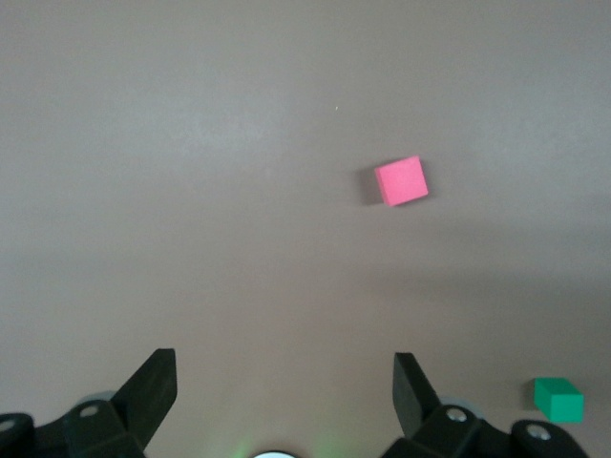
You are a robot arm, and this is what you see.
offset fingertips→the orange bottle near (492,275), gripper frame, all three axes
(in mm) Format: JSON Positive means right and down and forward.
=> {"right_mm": null, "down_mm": null, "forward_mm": null}
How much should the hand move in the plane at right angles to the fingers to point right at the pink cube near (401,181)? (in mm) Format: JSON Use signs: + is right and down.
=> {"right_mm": 146, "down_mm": -104}
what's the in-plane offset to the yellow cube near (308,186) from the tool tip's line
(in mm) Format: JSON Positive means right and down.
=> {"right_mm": null, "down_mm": null}
